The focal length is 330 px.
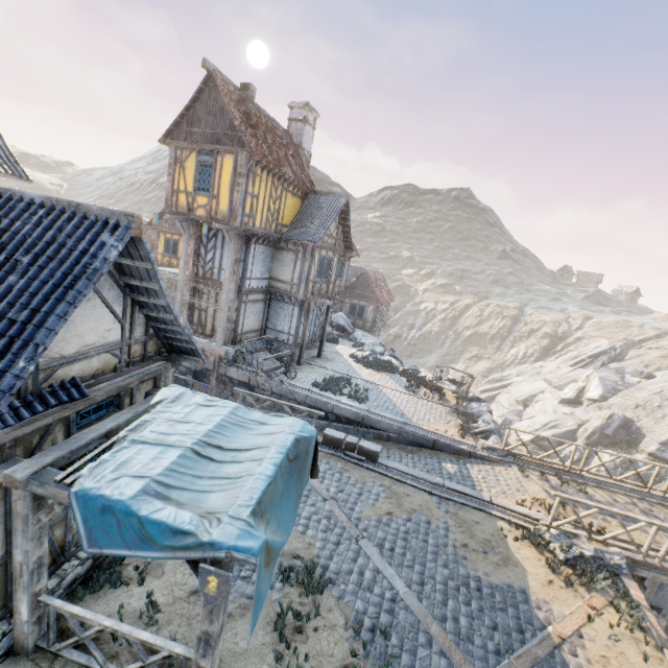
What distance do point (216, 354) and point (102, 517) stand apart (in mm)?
13258

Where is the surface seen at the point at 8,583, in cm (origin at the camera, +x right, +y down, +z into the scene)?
(-474, 365, 487)

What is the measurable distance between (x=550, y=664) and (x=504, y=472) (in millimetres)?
6946

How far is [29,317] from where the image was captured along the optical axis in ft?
13.6

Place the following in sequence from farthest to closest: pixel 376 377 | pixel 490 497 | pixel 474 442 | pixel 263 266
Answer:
pixel 376 377
pixel 263 266
pixel 474 442
pixel 490 497

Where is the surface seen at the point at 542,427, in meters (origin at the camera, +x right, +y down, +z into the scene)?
(20.55, 9.22, 32.97)

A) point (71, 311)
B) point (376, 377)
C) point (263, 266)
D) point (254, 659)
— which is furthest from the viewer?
point (376, 377)

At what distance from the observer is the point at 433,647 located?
20.0ft

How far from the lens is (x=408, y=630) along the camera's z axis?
6.29m

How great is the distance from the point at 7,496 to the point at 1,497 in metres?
0.06

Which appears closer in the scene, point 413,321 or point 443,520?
point 443,520

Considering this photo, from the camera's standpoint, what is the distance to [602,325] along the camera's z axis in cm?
6000

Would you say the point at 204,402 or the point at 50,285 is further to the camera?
the point at 204,402

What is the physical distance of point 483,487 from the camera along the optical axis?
11.7 metres

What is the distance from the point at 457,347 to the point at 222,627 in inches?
2269

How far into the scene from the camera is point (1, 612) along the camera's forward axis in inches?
192

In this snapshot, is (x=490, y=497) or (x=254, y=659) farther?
(x=490, y=497)

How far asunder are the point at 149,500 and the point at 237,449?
1.64 m

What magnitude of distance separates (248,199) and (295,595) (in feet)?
46.1

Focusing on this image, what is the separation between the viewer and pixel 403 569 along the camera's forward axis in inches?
298

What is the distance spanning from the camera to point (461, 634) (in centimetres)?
643

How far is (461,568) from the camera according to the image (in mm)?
7930

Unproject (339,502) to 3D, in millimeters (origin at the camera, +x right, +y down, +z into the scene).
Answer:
(159, 4672, 9258)
